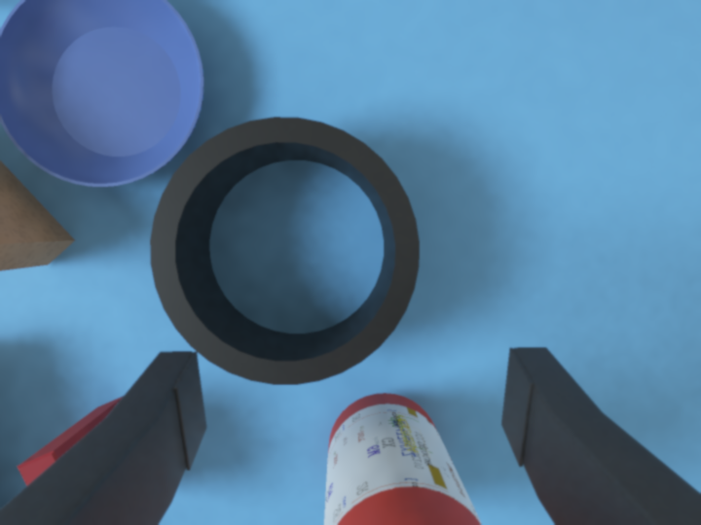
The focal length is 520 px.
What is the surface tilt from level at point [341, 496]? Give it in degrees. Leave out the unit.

90

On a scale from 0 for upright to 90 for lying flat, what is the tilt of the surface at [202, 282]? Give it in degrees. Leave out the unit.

0

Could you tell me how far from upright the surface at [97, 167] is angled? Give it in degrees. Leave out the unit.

45

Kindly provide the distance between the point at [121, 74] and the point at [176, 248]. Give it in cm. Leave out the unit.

9.0

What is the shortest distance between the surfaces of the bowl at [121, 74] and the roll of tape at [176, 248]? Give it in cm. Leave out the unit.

1.2

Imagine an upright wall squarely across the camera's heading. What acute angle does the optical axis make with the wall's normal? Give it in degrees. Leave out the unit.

86

